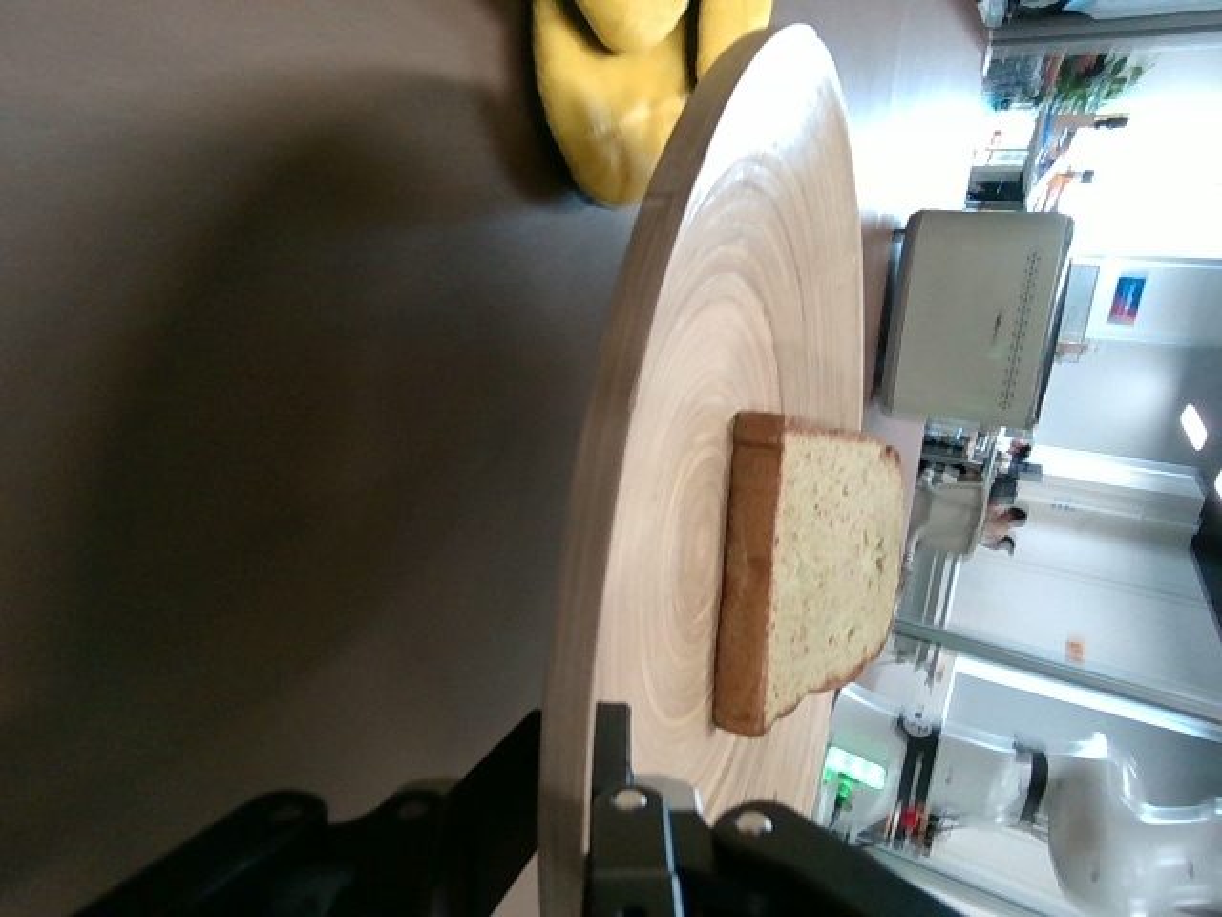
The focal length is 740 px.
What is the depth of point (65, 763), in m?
0.14
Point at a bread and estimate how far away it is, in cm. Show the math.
Pixel: (810, 570)
Edges: (800, 702), (823, 426)
Span in the image = √((823 − 800)² + (702 − 426)²) = 277 px
Physical span ≈ 10.5 cm
Depth = focal length × physical span / span in the image = 740 × 10.5 / 277 = 28.1 cm
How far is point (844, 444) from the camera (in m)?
0.30
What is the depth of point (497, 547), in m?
0.26
